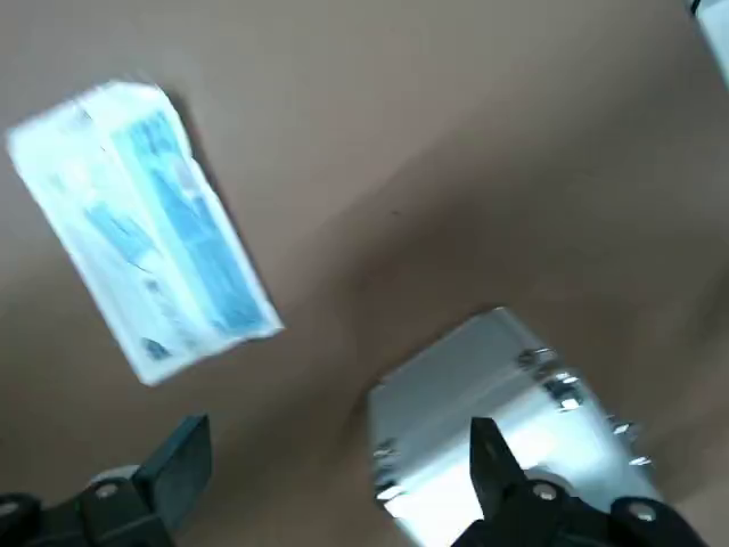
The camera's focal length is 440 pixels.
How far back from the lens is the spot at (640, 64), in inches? 15in.
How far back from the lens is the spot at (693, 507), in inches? 20in.
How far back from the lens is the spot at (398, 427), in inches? 13in.
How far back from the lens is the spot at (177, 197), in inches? 15in.
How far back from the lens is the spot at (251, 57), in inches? 14in.
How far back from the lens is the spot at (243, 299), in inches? 16in.
